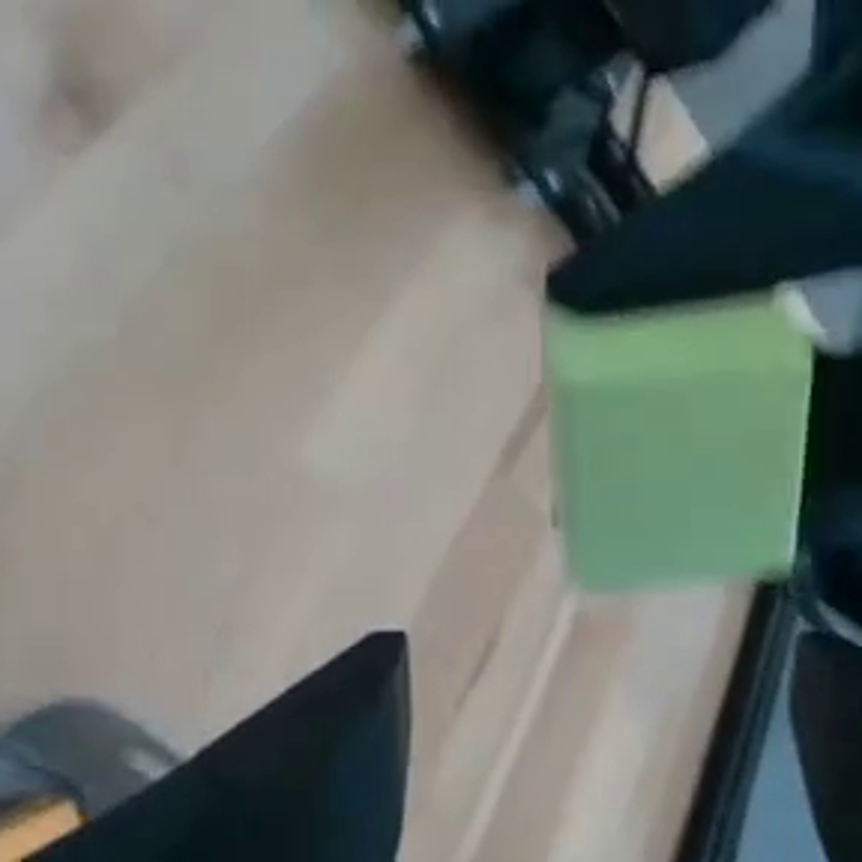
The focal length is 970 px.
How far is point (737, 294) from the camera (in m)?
0.128
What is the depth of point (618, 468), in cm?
12.1
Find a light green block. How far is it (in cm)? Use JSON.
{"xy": [674, 384], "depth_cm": 11.6}
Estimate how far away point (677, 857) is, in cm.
58.5
